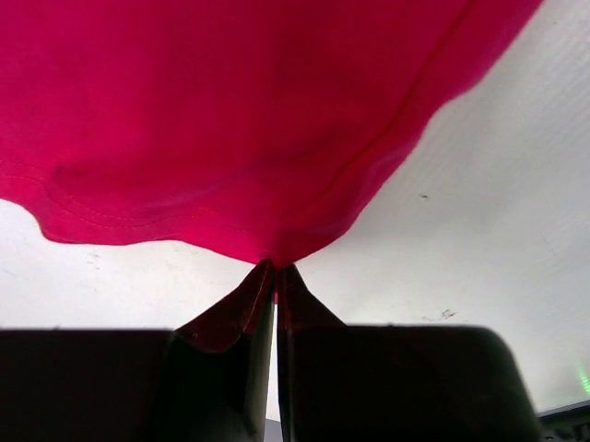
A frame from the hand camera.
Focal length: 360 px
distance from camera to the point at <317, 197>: 13.7 centimeters.
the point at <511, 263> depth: 14.9 centimeters.
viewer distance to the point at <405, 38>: 9.5 centimeters.
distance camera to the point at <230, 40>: 10.2 centimeters.
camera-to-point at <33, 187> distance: 15.8 centimeters.
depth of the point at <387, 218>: 14.1 centimeters.
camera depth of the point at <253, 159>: 13.1 centimeters.
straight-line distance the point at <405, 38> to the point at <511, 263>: 10.5 centimeters.
